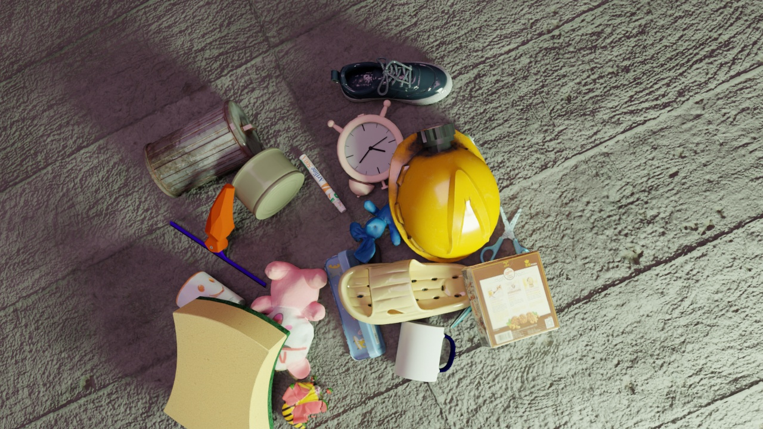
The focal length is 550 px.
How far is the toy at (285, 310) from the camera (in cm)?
104.6
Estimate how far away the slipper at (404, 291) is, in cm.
97.8
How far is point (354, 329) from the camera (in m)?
1.01
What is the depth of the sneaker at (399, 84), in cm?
108.2
